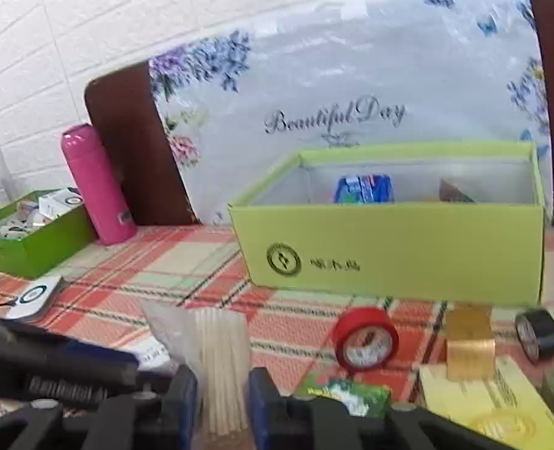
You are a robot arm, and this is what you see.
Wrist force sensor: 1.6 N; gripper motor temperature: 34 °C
How much further from the lens than the red tape roll seen at [365, 338] is the blue packet seen at [362, 189] in m? A rough figure will do. Just the number. -> 0.16
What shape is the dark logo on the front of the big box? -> Round, like a circle.
the small gold box seen at [470, 344] further from lens than pixel [370, 173]
(Y/N) -> N
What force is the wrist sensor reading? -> The wrist force sensor reads 1.6 N.
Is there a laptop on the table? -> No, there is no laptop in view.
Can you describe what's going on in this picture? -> A black gripper is in front of a table with a plaid cloth, near a bundle of pale sticks in a clear wrapper. On the table are open green boxes, a pink bottle, rolls of tape and some small packets. Behind them is a pale sheet with a floral print, against a white brick-patterned wall.
